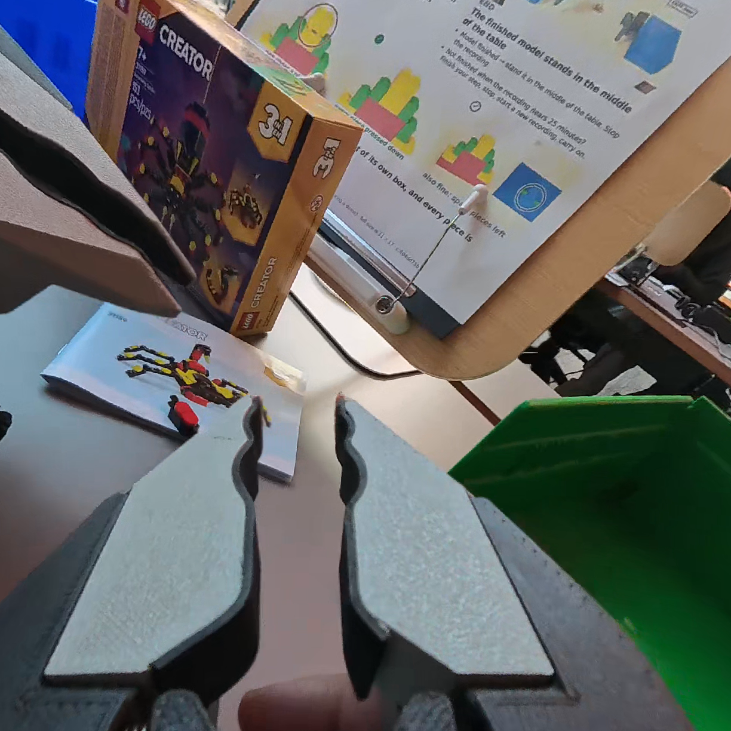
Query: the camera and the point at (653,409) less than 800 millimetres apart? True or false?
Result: true
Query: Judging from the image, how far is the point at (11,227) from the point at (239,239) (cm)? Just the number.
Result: 17.2
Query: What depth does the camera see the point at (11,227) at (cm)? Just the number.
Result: 13.2
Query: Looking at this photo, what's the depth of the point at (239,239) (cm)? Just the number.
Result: 30.0
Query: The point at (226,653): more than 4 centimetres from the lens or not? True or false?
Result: true
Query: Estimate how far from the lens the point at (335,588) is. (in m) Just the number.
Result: 0.214
